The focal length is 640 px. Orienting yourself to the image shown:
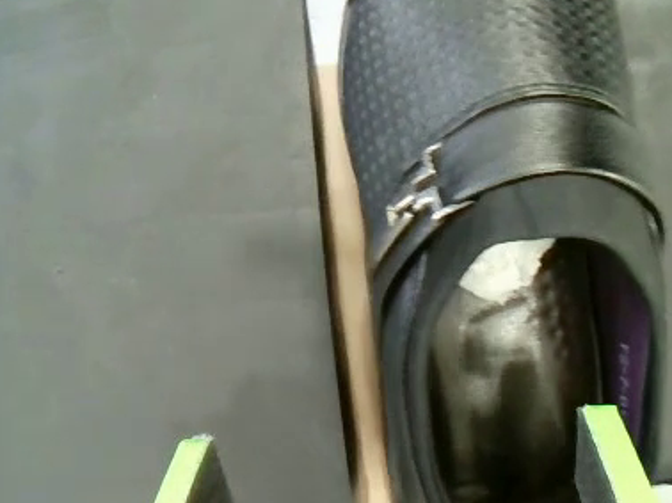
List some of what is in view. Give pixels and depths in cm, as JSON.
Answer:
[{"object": "stand", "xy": [88, 230], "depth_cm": 23.3}, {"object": "placed shoe", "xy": [504, 159], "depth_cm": 14.2}]

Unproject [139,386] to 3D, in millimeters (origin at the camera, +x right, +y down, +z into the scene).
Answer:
(-77, 52, 239)

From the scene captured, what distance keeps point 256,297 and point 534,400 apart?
10.4 centimetres

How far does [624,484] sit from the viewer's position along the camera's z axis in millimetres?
102

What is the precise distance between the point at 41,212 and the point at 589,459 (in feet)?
0.685

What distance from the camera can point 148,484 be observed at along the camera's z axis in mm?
244

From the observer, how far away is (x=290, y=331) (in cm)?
23.3

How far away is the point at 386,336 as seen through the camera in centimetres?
17.0

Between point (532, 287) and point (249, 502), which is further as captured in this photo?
point (249, 502)

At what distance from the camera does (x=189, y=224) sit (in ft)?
0.756

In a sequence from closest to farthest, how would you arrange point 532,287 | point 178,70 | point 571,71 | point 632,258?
point 632,258 → point 571,71 → point 532,287 → point 178,70

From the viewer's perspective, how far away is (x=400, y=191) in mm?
165

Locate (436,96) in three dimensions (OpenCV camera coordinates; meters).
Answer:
(0.026, -0.041, 0.166)

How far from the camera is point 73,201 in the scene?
0.760 ft

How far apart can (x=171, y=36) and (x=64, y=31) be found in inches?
1.77

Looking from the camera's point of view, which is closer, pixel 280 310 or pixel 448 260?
pixel 448 260

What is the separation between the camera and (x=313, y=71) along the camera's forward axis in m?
0.228

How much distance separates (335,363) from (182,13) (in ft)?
0.461
